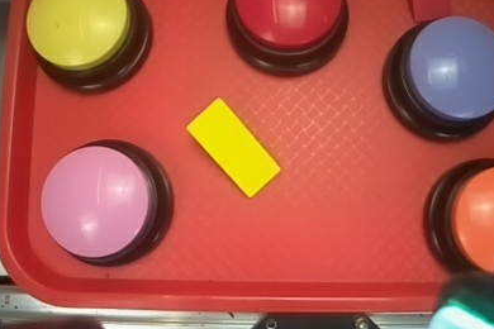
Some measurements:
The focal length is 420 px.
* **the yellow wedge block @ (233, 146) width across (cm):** 3.1
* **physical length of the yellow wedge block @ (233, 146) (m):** 0.064
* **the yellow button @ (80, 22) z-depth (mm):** 261
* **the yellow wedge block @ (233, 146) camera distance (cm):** 27.6
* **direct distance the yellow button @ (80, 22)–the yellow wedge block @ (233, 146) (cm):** 12.6
